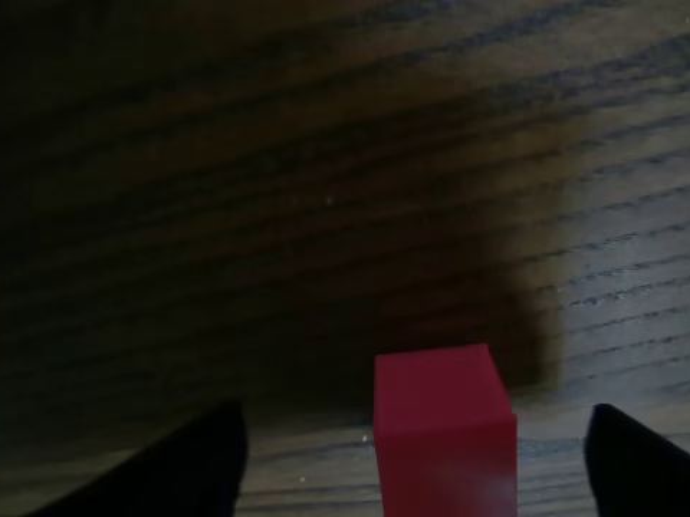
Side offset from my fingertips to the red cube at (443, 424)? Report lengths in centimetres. 0.6 right
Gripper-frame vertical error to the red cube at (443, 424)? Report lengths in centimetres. 1.4 up
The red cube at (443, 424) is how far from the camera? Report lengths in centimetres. 8.0
